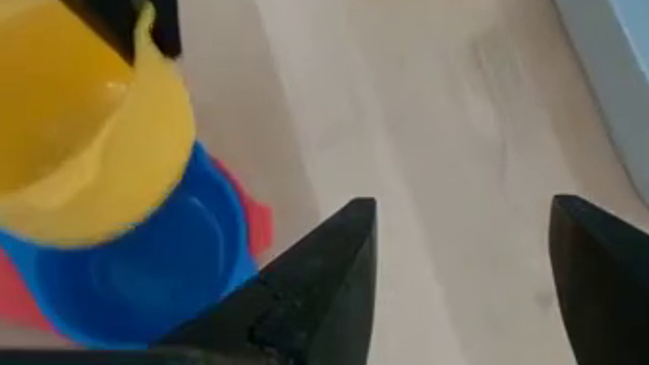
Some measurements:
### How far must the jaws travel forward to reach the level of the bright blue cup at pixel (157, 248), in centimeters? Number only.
14.7

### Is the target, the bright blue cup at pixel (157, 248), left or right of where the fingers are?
left

